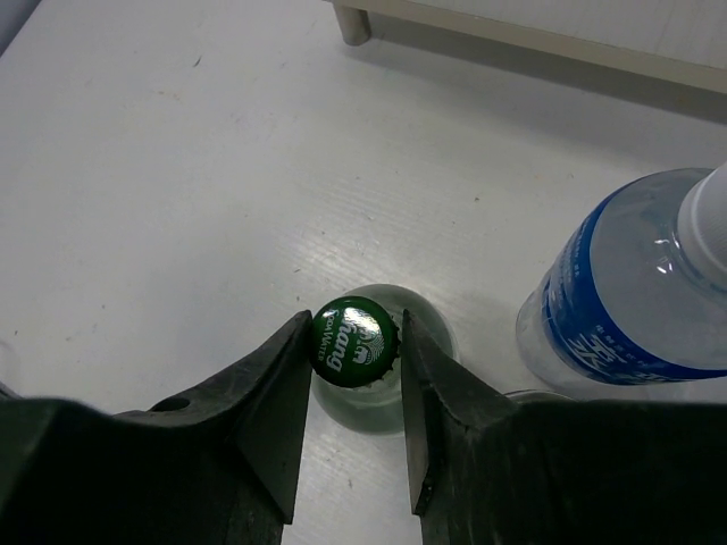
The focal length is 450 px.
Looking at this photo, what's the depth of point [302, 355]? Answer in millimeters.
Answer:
103
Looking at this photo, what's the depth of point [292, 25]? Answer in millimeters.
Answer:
384
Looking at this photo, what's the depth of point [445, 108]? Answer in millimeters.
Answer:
333
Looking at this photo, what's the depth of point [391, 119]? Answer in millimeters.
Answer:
340
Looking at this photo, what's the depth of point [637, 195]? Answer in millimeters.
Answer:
125
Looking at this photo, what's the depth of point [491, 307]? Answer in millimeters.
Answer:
289
